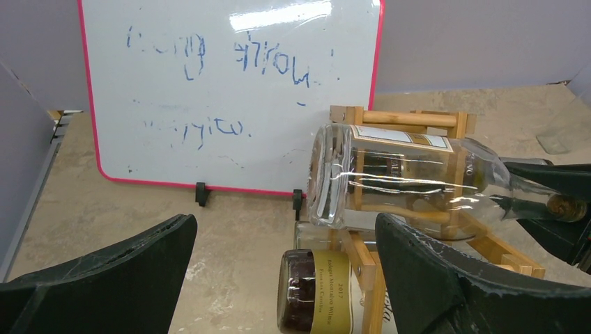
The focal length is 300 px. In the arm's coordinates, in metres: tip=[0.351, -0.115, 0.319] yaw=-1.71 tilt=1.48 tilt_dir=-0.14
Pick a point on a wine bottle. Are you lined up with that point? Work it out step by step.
Wine bottle: at (424, 177)
Spot straight below the gripper: (282, 291)
Offset right in the image ~ 0.104 m
Offset up in the image ~ 0.061 m
Image right, in the arm's axes = (cos(yaw), sin(yaw)) = (cos(-1.71), sin(-1.71)) = (-0.139, -0.990)
Image up, in the arm's axes = (-sin(yaw), cos(yaw)) = (0.990, -0.139)
Move = offset right * image right + offset up * image up = 0.104 * (-0.139, -0.990) + 0.061 * (0.990, -0.139) = (0.046, -0.111) m
Target = tip + move = (0.351, -0.115) + (0.046, -0.111) = (0.397, -0.226) m
Distance to move = sqrt(0.046**2 + (-0.111)**2) = 0.120 m
Lined up (within 0.02 m)? 0.120 >= 0.02, so no
